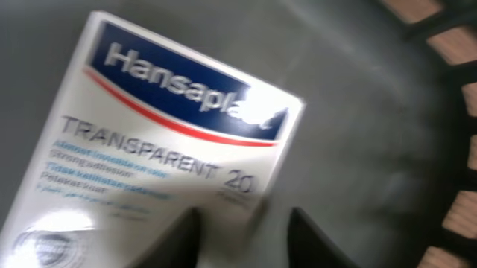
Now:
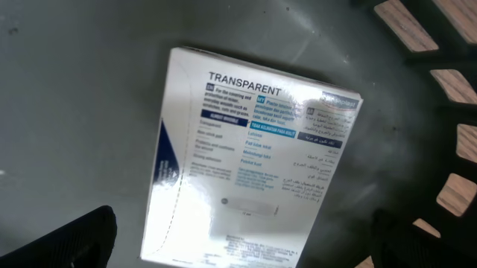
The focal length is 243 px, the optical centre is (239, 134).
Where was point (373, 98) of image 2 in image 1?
[379, 81]
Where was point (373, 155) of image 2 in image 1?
[392, 140]
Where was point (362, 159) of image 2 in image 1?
[383, 146]
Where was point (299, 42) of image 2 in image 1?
[303, 31]
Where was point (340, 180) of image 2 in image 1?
[367, 173]
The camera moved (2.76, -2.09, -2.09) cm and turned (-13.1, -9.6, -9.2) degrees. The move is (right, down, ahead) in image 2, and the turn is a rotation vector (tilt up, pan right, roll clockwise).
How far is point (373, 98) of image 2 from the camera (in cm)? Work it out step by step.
In image 1: (379, 81)
Lens distortion: small
With the camera's turn undone = (379, 81) rotated by (13.1, 9.6, 9.2) degrees = (467, 40)
Shift in x = 467 - 373 = 94 px
Pixels from centre = 467 - 239 = 228 px
Depth = (focal length × move right - pixels from centre × move ahead) / shift = (243 × 2.76 - 228 × (-2.09)) / 94 = (670.68 - (-476.52)) / 94 = 1147.2 / 94 = 12.2 cm
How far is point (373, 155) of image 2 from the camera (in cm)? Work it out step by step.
In image 1: (392, 140)
Lens distortion: small
With the camera's turn undone = (392, 140) rotated by (13.1, 9.6, 9.2) degrees = (459, 113)
Shift in x = 459 - 373 = 86 px
Pixels from centre = 459 - 239 = 220 px
Depth = (focal length × move right - pixels from centre × move ahead) / shift = (243 × 2.76 - 220 × (-2.09)) / 86 = (670.68 - (-459.8)) / 86 = 1130.48 / 86 = 13.1 cm
